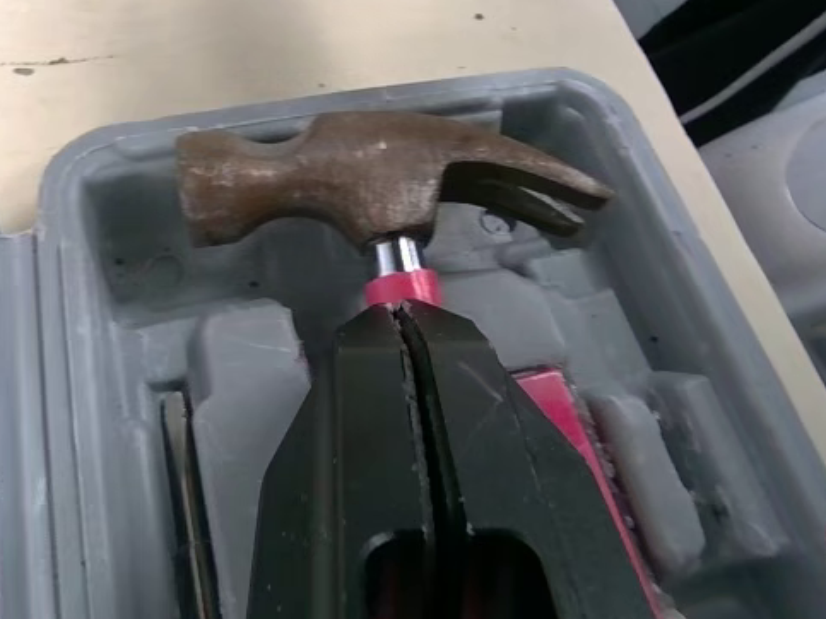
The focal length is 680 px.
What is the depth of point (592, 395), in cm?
11.6
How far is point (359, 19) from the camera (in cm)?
17.3
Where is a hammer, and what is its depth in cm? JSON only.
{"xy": [371, 173], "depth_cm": 11.4}
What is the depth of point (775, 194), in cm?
27.2
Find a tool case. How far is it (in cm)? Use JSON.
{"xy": [36, 347], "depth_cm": 10.9}
